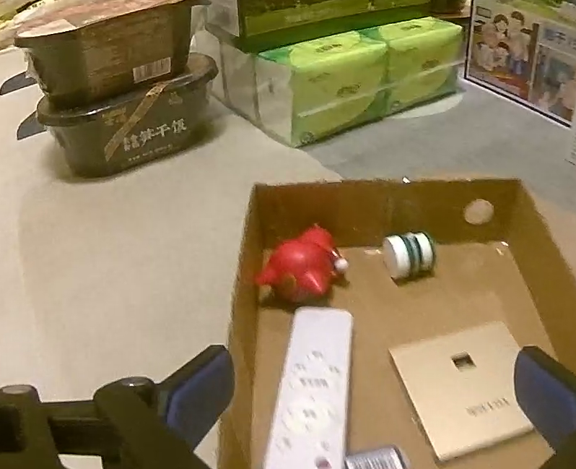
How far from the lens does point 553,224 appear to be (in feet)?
1.47

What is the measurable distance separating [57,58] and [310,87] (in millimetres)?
259

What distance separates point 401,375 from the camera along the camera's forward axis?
325mm

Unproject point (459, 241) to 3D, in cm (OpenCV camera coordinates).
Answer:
(14.1, 0.6, 43.0)

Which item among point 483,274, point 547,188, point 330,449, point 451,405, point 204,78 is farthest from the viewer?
point 204,78

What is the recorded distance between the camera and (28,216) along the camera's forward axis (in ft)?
1.68

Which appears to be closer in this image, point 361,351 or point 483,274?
point 361,351

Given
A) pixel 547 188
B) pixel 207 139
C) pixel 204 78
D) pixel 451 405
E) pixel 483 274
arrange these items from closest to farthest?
pixel 451 405 → pixel 483 274 → pixel 547 188 → pixel 204 78 → pixel 207 139

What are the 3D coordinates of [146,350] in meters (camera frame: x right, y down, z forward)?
(-0.103, 0.081, 0.371)

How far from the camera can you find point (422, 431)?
0.30 meters

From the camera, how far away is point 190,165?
56.6 centimetres

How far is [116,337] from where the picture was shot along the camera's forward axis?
382 millimetres

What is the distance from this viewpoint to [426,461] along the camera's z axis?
283 mm

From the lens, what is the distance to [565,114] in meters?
0.59

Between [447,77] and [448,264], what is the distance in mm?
332

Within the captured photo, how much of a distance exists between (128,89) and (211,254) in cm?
21.0

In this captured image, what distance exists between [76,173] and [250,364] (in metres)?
0.35

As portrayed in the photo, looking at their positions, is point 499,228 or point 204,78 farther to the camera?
point 204,78

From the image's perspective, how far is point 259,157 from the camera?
0.57 metres

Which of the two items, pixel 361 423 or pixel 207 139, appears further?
pixel 207 139

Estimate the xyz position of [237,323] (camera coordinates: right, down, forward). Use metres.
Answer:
(-0.030, 0.051, 0.307)

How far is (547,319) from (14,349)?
1.314ft

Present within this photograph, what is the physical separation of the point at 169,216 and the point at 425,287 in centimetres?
24.3
